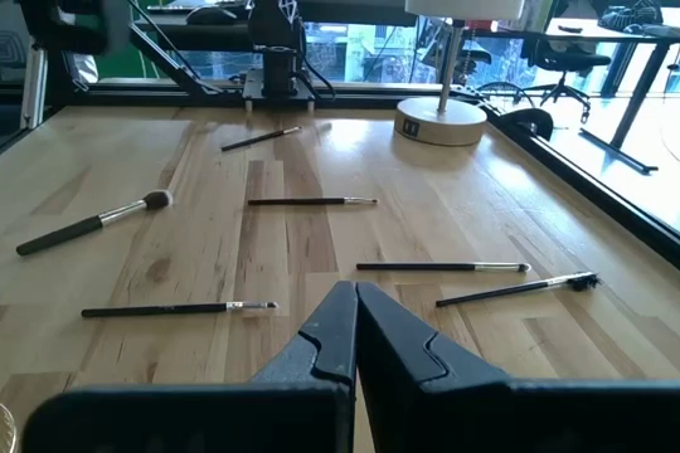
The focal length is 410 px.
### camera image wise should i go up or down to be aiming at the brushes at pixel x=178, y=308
down

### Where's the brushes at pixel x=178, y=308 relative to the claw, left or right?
left

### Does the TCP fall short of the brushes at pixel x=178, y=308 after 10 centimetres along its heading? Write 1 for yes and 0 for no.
1

